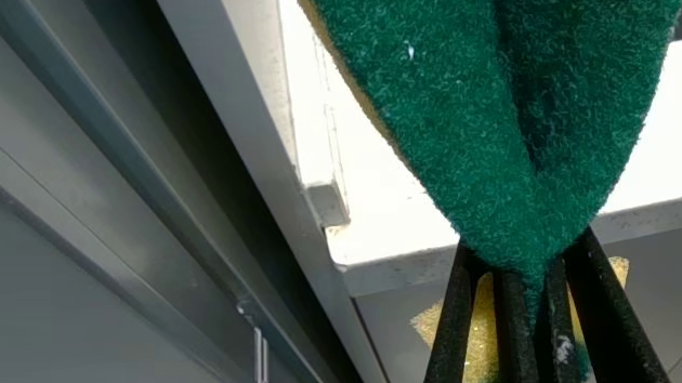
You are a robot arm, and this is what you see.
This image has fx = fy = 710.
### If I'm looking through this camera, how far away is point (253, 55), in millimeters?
260

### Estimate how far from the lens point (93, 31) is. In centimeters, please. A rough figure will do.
23

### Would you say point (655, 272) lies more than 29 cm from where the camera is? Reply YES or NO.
YES

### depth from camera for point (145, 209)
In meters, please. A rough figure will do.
0.27

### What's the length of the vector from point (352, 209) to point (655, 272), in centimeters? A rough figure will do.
26

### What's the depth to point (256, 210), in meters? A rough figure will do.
0.36

